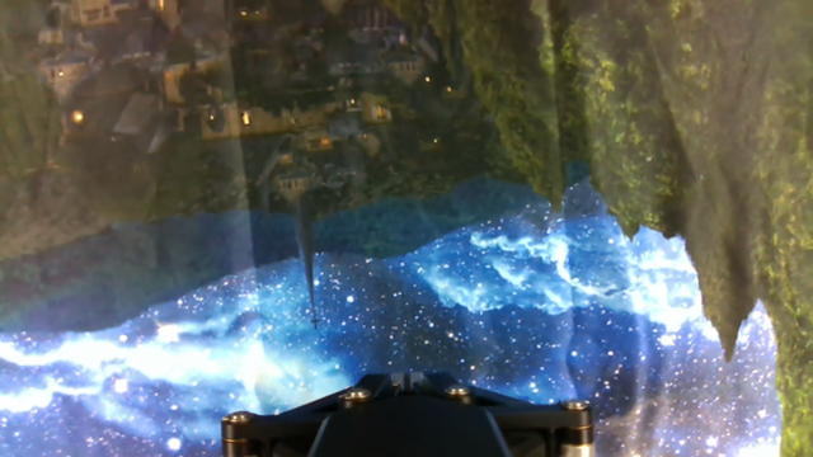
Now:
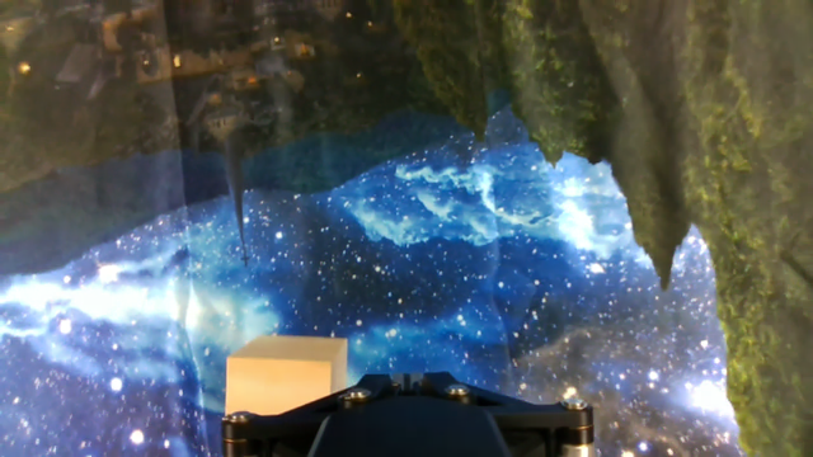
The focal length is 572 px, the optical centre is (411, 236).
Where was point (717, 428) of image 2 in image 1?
out of view
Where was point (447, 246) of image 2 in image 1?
[521, 314]
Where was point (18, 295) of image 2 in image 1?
[70, 352]
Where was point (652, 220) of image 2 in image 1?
[720, 294]
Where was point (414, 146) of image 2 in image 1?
[490, 214]
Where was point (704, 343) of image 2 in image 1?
[762, 412]
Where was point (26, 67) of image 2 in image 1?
[79, 116]
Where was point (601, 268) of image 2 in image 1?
[670, 340]
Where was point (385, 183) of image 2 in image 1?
[459, 250]
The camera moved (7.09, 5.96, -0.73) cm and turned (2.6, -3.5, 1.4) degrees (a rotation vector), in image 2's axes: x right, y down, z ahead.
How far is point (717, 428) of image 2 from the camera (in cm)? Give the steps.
In image 1: out of view, so can't triangulate
Depth by eye: about 37.1 cm
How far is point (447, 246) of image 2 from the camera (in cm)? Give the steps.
In image 1: (521, 314)
Lens distortion: small
With the camera's turn undone = (521, 314) rotated by (-2.6, 3.5, -1.4) degrees = (561, 339)
Shift in x = 561 - 447 = 114 px
Pixels from centre = 561 - 411 = 150 px
Depth = (focal length * move right - pixels from centre * move ahead) / shift = (572 * 7.09 - 150 * (-0.73)) / 114 = (4055.48 - (-109.5)) / 114 = 4164.98 / 114 = 36.5 cm
